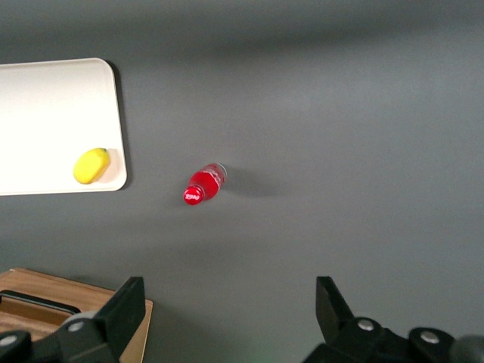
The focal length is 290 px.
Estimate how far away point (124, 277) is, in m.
0.664
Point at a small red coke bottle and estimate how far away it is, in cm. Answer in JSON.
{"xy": [206, 183], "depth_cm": 47.3}
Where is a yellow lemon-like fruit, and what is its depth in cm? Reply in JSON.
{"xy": [91, 165], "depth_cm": 57.3}
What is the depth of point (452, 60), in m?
0.545
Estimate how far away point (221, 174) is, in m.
0.562
